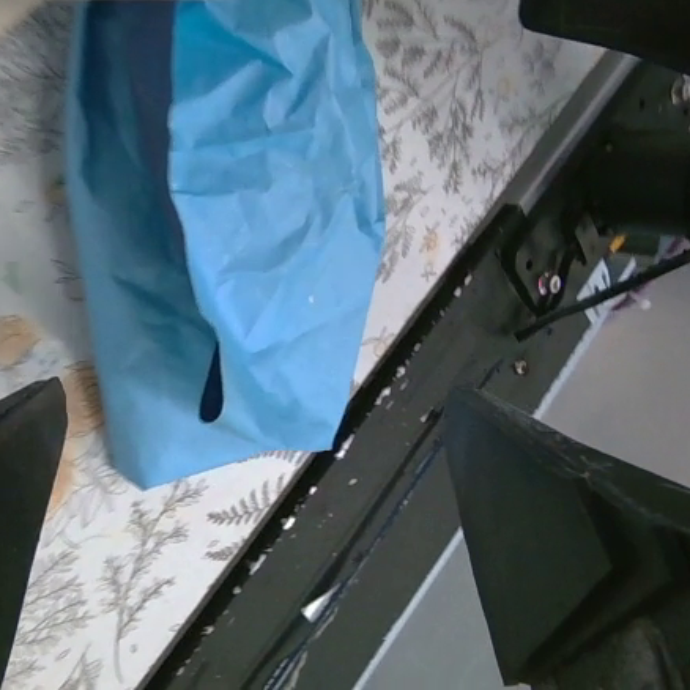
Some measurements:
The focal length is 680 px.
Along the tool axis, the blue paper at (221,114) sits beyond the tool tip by 4.4 in.
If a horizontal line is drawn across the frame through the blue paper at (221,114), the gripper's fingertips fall below it.
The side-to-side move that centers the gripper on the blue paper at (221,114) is 0.5 in to the left.
